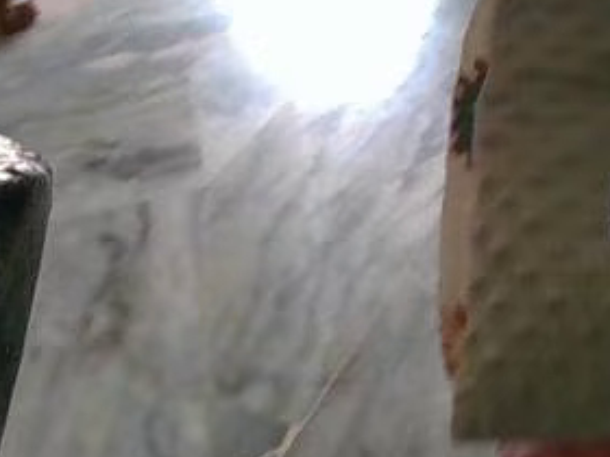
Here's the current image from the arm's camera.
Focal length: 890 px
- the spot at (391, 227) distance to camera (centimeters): 106.8
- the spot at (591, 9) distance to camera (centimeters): 47.1
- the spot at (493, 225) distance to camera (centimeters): 44.3
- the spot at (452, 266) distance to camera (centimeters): 45.9
